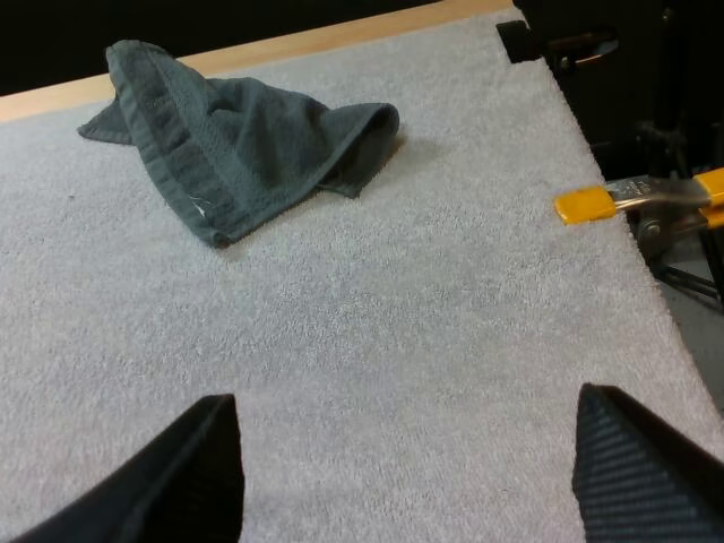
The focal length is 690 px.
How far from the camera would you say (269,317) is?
1.457 feet

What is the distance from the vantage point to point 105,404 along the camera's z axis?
42.2 cm

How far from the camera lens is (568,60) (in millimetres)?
600

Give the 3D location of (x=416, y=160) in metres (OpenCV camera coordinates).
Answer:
(0.035, -0.092, 0.519)

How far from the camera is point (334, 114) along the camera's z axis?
53.3cm

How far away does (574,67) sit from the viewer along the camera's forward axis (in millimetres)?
606

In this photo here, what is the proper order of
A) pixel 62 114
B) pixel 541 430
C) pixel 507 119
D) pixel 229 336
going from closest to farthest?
1. pixel 541 430
2. pixel 229 336
3. pixel 507 119
4. pixel 62 114

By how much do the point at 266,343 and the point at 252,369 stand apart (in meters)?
0.020

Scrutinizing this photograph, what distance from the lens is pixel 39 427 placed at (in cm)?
41.9

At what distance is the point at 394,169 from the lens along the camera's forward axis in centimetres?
51.7

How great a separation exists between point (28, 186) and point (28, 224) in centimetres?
5.2

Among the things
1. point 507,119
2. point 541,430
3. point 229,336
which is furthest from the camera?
point 507,119

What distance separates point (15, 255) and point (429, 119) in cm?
33.6

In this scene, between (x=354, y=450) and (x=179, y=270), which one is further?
(x=179, y=270)

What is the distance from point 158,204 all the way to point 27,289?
0.367ft

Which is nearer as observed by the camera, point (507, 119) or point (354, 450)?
point (354, 450)

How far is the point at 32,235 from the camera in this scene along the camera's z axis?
1.775 ft

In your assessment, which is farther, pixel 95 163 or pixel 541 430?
pixel 95 163

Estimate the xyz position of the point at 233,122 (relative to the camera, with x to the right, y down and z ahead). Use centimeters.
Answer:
(-10.8, -12.6, 54.6)

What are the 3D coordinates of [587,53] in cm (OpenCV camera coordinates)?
(19.0, -20.0, 60.6)

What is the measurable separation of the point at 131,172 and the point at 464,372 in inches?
13.26

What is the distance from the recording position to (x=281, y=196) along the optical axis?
1.672 ft

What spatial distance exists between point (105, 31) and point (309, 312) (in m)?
0.594
